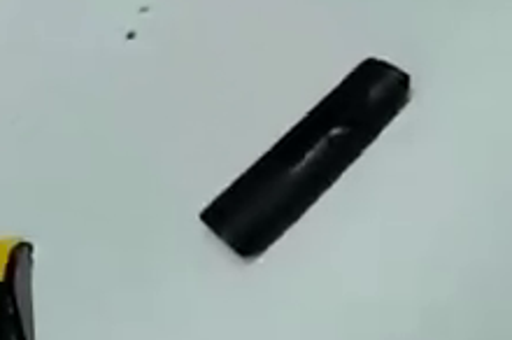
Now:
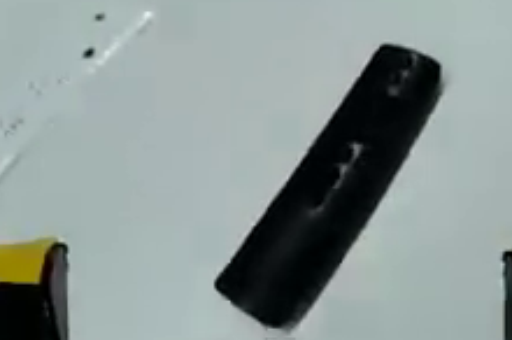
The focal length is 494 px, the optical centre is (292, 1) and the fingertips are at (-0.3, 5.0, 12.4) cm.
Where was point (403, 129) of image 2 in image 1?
[370, 124]
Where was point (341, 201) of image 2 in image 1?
[314, 167]
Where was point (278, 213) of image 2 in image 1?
[261, 168]
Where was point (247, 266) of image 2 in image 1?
[229, 204]
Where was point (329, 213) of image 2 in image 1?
[304, 174]
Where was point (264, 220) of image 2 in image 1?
[249, 172]
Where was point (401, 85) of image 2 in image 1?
[377, 90]
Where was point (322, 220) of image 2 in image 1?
[298, 178]
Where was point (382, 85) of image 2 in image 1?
[363, 87]
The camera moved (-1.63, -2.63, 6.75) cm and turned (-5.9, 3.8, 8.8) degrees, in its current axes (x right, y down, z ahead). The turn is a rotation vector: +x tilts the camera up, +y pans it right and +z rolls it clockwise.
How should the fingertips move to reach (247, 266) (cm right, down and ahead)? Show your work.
In image 1: (229, 204)
Lens distortion: too large to triangulate
Estimated depth ~ 19.6 cm
Right of the camera ~ -2.0 cm
Down from the camera ~ 11.7 cm
From the fingertips = (right, down, depth) - fingertips = (-2.0, 11.7, 19.6) - (-0.3, 5.0, 12.4) = (-1.7, 6.7, 7.2) cm
Between the fingers? no
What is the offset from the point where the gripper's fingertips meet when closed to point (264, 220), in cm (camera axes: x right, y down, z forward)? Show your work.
In image 1: (249, 172)
Lens distortion: too large to triangulate
Estimated depth ~ 21.1 cm
Right of the camera ~ -1.3 cm
Down from the camera ~ 10.0 cm
From the fingertips = (right, down, depth) - fingertips = (-1.3, 10.0, 21.1) - (-0.3, 5.0, 12.4) = (-1.0, 5.0, 8.7) cm
Between the fingers? no
